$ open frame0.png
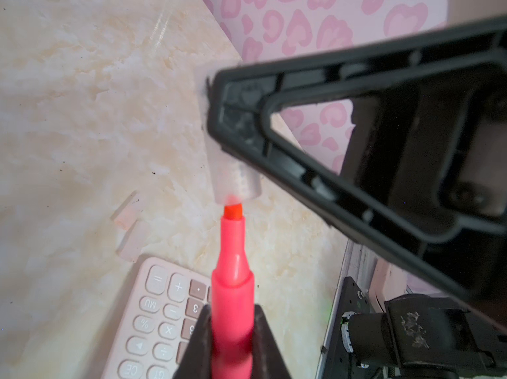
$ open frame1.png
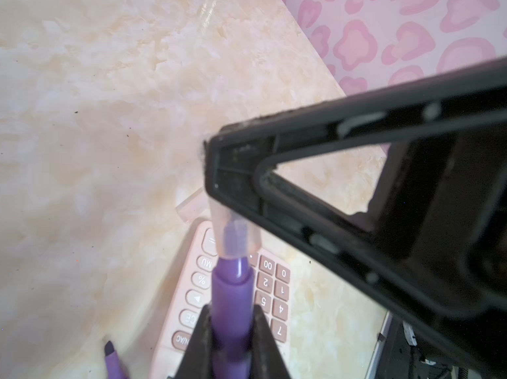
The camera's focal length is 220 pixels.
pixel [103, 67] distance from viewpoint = 217 mm
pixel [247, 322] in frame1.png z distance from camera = 71 mm
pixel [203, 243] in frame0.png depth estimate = 260 mm
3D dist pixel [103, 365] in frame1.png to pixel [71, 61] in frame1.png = 253 mm
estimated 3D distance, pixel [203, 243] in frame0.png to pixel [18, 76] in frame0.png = 242 mm
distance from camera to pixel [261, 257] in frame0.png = 317 mm
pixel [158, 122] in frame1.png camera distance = 232 mm
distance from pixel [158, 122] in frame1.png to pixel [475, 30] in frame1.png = 538 mm
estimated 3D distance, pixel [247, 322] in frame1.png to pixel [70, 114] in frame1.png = 225 mm
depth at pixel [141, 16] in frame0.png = 347 mm
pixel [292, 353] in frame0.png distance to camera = 288 mm
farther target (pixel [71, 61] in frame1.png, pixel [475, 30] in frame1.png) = pixel [475, 30] in frame1.png
